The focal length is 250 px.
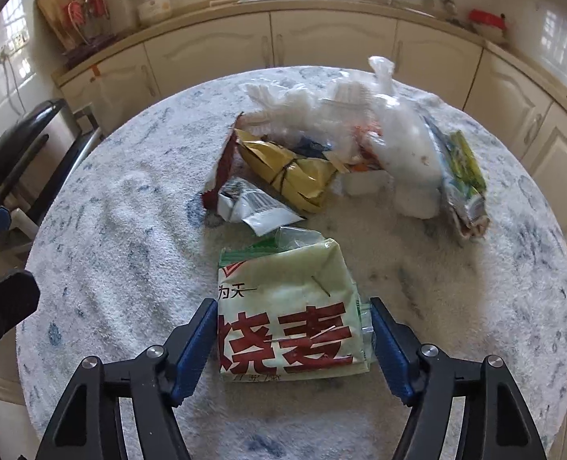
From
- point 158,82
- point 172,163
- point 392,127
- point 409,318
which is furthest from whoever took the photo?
point 158,82

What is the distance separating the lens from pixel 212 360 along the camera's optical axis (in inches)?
4.32

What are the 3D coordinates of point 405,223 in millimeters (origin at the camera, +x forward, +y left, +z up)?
(146, -78, 5)

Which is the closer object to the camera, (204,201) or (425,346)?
(425,346)

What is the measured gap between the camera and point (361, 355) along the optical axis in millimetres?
88

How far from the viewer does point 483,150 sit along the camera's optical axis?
189mm

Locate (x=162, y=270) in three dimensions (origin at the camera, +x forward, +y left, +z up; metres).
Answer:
(0.140, 0.076, -0.025)

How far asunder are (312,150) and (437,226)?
3.96 inches

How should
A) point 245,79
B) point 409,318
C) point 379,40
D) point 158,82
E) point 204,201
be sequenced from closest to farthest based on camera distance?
point 409,318, point 204,201, point 245,79, point 379,40, point 158,82

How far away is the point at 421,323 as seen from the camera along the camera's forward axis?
111mm

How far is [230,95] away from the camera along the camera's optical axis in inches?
10.32

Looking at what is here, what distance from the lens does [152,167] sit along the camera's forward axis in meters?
0.197

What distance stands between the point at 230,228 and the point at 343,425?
13.0 cm

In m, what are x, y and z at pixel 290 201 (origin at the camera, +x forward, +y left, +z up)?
(0.155, -0.005, 0.018)

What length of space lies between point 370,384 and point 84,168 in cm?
34.6

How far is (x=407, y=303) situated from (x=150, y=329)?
14.6 centimetres

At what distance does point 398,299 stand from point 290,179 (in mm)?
93

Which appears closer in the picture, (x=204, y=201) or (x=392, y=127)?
(x=392, y=127)

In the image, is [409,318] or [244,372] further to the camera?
[409,318]

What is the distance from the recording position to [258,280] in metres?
0.109

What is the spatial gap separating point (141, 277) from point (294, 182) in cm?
11.4

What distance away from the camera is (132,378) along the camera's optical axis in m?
0.056

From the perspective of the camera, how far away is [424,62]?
0.654 meters
